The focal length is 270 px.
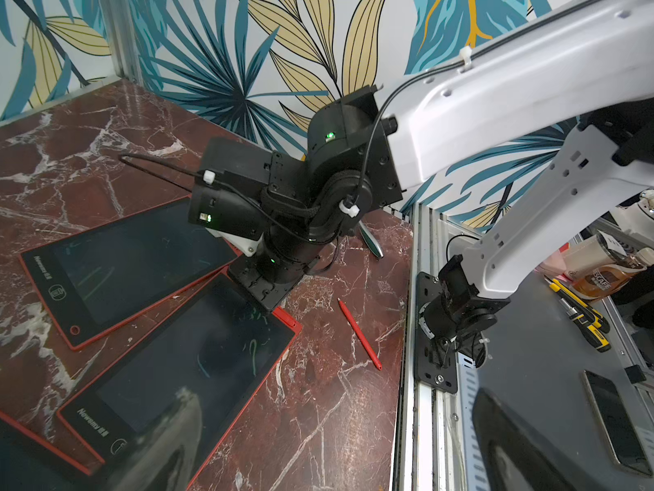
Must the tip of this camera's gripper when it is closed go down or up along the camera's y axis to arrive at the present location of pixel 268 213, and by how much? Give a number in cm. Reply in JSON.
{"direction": "up", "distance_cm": 7.5}

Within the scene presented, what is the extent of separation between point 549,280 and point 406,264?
395mm

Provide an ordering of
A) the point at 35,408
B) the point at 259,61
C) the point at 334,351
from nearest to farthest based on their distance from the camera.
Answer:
1. the point at 35,408
2. the point at 334,351
3. the point at 259,61

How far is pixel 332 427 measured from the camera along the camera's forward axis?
0.343 meters

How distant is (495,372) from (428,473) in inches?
8.25

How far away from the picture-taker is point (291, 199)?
217 mm

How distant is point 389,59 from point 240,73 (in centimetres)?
31.6

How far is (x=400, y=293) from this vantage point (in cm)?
50.5

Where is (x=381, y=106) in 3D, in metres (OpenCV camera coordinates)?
(0.039, -0.092, 0.191)

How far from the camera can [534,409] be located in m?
0.443

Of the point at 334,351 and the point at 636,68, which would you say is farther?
the point at 334,351

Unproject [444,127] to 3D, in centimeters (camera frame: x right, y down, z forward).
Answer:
(7.8, -7.3, 17.9)

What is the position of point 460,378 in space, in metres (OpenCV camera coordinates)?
(0.215, 0.201, 0.437)

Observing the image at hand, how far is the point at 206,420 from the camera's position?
307 millimetres

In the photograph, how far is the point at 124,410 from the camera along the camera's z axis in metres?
0.291

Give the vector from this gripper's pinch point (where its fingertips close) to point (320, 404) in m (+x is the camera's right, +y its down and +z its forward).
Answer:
(-0.011, 0.141, 0.259)

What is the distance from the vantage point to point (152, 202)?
0.448m

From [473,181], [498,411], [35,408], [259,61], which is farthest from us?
[473,181]

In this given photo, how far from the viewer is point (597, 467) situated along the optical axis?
41.6cm

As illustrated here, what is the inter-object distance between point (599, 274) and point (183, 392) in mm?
844

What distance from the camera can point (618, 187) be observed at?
8.73 inches

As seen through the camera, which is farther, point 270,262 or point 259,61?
point 259,61

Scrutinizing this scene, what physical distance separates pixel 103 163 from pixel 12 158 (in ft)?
0.340

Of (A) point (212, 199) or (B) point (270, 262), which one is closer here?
(A) point (212, 199)

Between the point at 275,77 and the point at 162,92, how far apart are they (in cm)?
29.9

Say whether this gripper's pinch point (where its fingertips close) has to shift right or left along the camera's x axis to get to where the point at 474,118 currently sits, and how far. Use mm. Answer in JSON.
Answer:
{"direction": "right", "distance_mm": 94}

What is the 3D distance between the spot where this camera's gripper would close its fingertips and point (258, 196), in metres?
0.163
